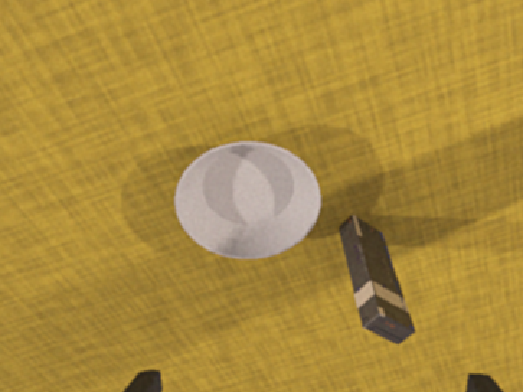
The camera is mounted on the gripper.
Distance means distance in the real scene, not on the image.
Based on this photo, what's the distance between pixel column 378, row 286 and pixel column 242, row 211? 111 mm
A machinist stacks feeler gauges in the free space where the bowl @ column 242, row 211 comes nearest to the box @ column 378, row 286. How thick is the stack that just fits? 32 mm
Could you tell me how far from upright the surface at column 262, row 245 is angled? 33 degrees
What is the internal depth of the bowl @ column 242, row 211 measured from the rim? 20 mm
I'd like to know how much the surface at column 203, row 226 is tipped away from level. 53 degrees
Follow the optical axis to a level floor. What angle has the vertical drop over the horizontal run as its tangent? 55 degrees
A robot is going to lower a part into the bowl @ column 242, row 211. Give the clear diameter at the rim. 93 mm
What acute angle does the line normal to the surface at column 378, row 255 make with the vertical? 90 degrees
